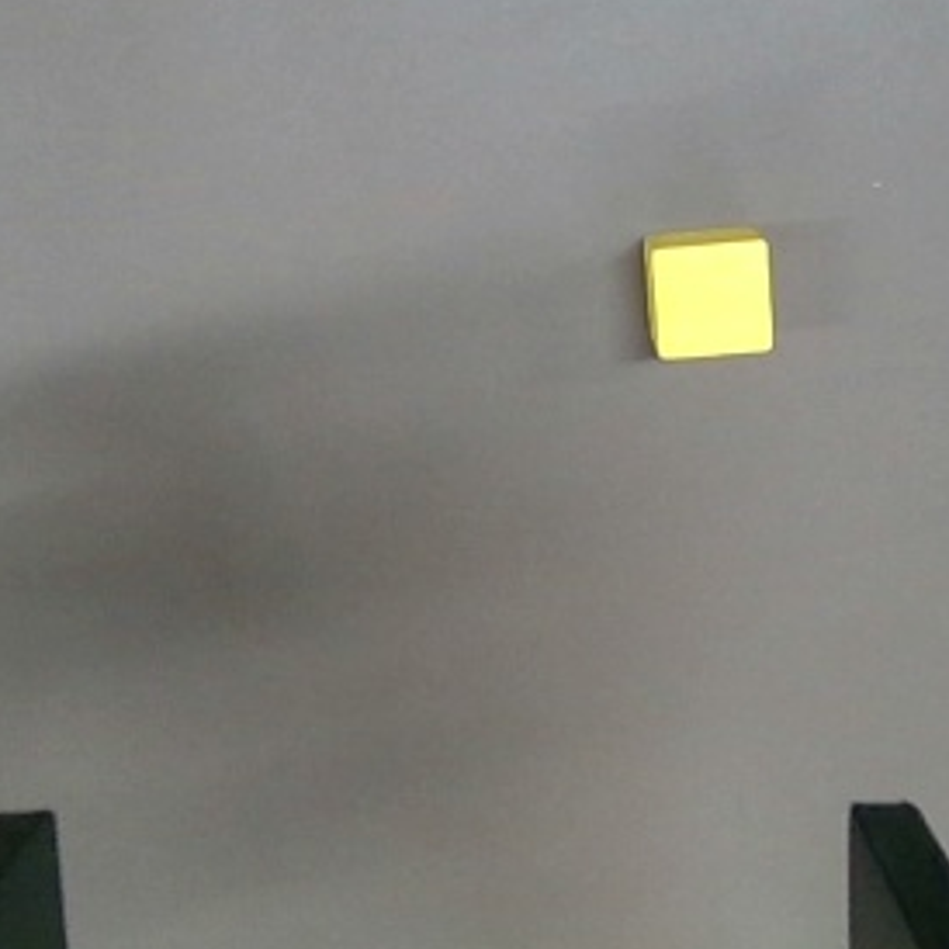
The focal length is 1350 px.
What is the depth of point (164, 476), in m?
0.65
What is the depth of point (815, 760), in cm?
67.5
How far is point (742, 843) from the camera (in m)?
0.69
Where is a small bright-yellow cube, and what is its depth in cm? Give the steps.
Location: (711, 303)
Opposite edges: (704, 230), (713, 354)
Size in the image = √((713 - 704)² + (354 - 230)²) = 124 px
True size ≈ 5.4 cm
Distance = focal length · true size / size in the image = 1350 · 5.4 / 124 = 58.8 cm
